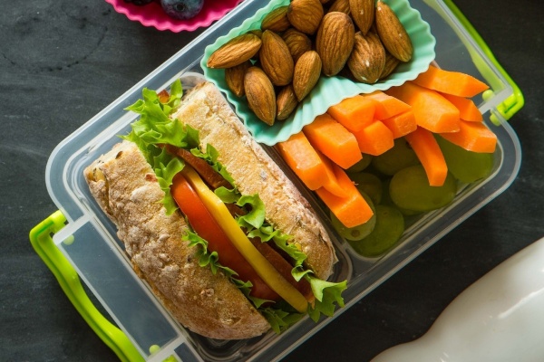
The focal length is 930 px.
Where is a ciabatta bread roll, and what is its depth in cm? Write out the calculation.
Pixel: (168, 231)
Edges: (170, 115), (266, 330)
Size in the image = sqrt((266 - 170)^2 + (330 - 115)^2) = 235 px
Actual size ≈ 10.1 cm
Depth = focal length * actual size / size in the image = 930 * 10.1 / 235 = 40.0 cm
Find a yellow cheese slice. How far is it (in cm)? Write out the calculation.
Pixel: (246, 242)
Edges: (184, 168), (302, 311)
Size in the image = sqrt((302 - 184)^2 + (311 - 168)^2) = 185 px
Actual size ≈ 7.7 cm
Depth = focal length * actual size / size in the image = 930 * 7.7 / 185 = 38.7 cm
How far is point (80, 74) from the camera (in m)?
0.46
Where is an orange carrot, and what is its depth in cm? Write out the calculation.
Pixel: (451, 82)
Edges: (417, 76), (487, 89)
Size in the image = sqrt((487 - 417)^2 + (89 - 76)^2) = 71 px
Actual size ≈ 3.1 cm
Depth = focal length * actual size / size in the image = 930 * 3.1 / 71 = 40.6 cm
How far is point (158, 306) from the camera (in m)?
0.43
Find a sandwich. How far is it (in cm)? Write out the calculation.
Pixel: (213, 219)
Edges: (128, 109), (296, 320)
Size in the image = sqrt((296 - 128)^2 + (320 - 109)^2) = 270 px
Actual size ≈ 11.5 cm
Depth = focal length * actual size / size in the image = 930 * 11.5 / 270 = 39.6 cm
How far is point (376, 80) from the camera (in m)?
0.41
